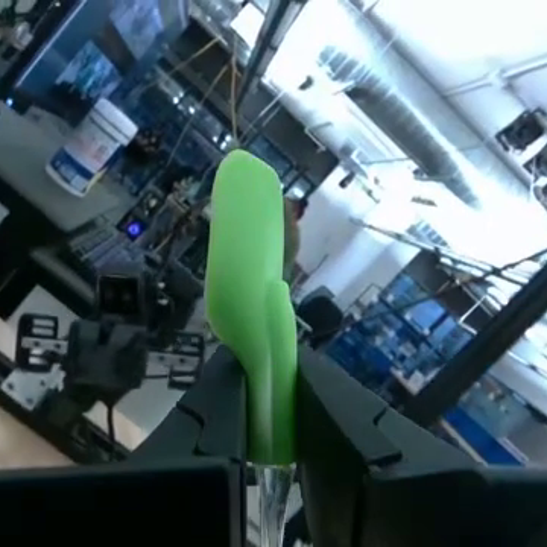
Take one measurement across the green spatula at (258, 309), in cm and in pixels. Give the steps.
Physical span ≈ 1.7 cm
Opposite edges: (207, 315), (291, 306)
Span in the image = √((291 - 207)² + (315 - 306)²) = 84 px
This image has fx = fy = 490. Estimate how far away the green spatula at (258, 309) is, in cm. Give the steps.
Depth = focal length × physical span / span in the image = 490 × 1.7 / 84 = 9.9 cm
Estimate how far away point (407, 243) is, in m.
4.901
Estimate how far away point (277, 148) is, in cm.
484.3
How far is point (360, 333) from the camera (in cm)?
505.2
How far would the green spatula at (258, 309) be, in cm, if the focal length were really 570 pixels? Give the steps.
Depth = focal length × physical span / span in the image = 570 × 1.7 / 84 = 11.5 cm
